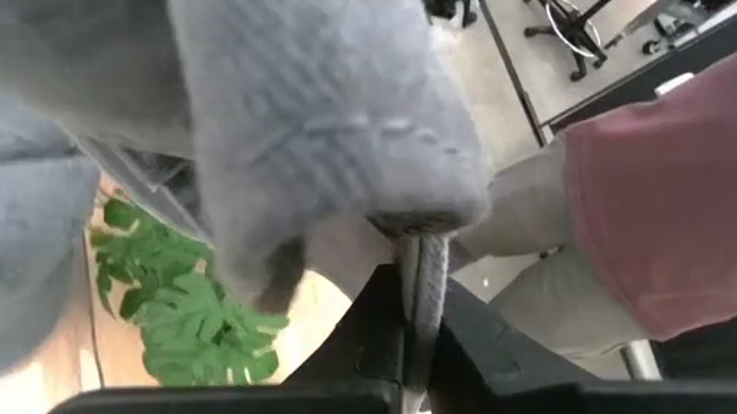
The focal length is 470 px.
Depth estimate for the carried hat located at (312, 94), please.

The distance from the camera to the carried hat located at (312, 94) is 3.0 inches.

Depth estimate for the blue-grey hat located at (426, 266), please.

The distance from the camera to the blue-grey hat located at (426, 266) is 3.2 inches.

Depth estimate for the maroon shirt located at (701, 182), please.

The distance from the camera to the maroon shirt located at (701, 182) is 29.1 inches.

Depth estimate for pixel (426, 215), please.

The distance from the camera to pixel (426, 215) is 3.0 inches.

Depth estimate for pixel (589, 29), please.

The distance from the camera to pixel (589, 29) is 122.7 inches.

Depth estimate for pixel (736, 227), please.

The distance from the camera to pixel (736, 227) is 28.2 inches.

